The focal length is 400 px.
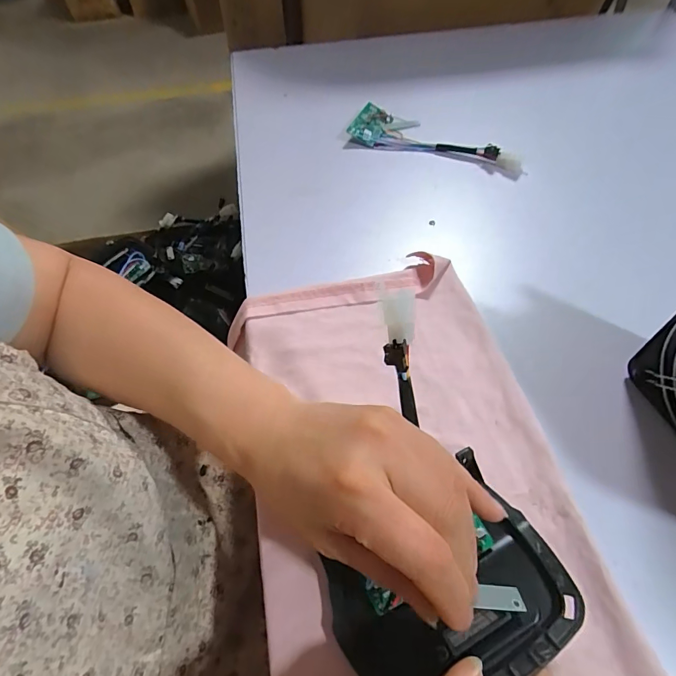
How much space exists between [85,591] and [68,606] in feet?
0.04

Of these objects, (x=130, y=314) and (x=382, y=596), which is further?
(x=130, y=314)

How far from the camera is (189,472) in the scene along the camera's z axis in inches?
12.49

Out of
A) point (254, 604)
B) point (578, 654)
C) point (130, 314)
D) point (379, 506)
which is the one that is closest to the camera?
point (379, 506)

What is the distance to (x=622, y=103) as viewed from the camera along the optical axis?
647mm

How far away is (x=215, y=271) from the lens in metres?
0.80

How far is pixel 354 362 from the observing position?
33.0cm

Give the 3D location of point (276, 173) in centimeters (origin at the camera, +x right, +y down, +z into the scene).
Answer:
(-13.5, -35.9, 88.1)

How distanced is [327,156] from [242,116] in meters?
0.19

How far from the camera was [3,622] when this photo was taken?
16.4cm

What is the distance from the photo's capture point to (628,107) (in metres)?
0.66

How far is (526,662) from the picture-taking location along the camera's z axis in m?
0.18

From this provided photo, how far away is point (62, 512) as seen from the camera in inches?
7.85

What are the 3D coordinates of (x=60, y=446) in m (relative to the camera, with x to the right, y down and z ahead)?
(-0.136, 0.053, 0.198)

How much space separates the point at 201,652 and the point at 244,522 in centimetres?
9.2

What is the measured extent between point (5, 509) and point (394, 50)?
839 millimetres

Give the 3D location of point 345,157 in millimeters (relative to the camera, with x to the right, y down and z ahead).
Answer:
(14, -340, 760)

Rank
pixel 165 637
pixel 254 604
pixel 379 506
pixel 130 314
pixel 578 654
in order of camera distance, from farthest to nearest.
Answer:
pixel 254 604 > pixel 130 314 > pixel 165 637 > pixel 578 654 > pixel 379 506

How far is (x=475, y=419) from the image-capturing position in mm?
296

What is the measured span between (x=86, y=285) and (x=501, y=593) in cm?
32.8

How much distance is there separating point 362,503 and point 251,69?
2.571 ft

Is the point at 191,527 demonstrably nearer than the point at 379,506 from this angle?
No

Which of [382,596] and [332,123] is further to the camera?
[332,123]
